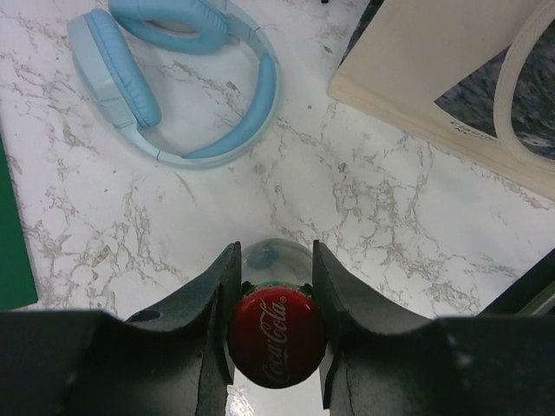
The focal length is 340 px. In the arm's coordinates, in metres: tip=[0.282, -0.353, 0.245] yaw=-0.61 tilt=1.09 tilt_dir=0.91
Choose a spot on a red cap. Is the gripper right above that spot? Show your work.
Red cap: at (276, 333)
Where the gripper would land: (262, 269)
Offset right in the picture ≈ -0.005 m, after correcting for the viewing angle (in raw pixels, the point is right of the landing spot)
Offset up in the picture ≈ -0.026 m
Picture right, in the arm's axes = (cos(yaw), sin(yaw)) = (cos(-0.61), sin(-0.61)) = (0.820, -0.573)
Picture up, in the arm's axes = (-sin(yaw), cos(yaw)) = (0.573, 0.820)
Move = offset right * picture right + offset up * picture up = -0.005 * (0.820, -0.573) + (-0.026) * (0.573, 0.820) = (-0.019, -0.018) m
Goal = tip + move = (0.282, -0.353) + (-0.019, -0.018) = (0.263, -0.371) m
Length of the move = sqrt((-0.019)^2 + (-0.018)^2) = 0.026 m
Lined up (within 0.02 m)? 0.026 >= 0.02, so no
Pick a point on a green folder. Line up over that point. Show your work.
Green folder: at (18, 292)
Where the gripper would land: (262, 269)
Offset right in the picture ≈ -0.245 m
Offset up in the picture ≈ -0.023 m
Picture right, in the arm's axes = (cos(yaw), sin(yaw)) = (cos(-0.61), sin(-0.61)) = (0.820, -0.573)
Picture up, in the arm's axes = (-sin(yaw), cos(yaw)) = (0.573, 0.820)
Move = offset right * picture right + offset up * picture up = -0.245 * (0.820, -0.573) + (-0.023) * (0.573, 0.820) = (-0.214, 0.122) m
Goal = tip + move = (0.282, -0.353) + (-0.214, 0.122) = (0.068, -0.231) m
Length of the move = sqrt((-0.214)^2 + 0.122^2) = 0.246 m
Lined up to begin with (within 0.02 m)? 0.246 >= 0.02, so no
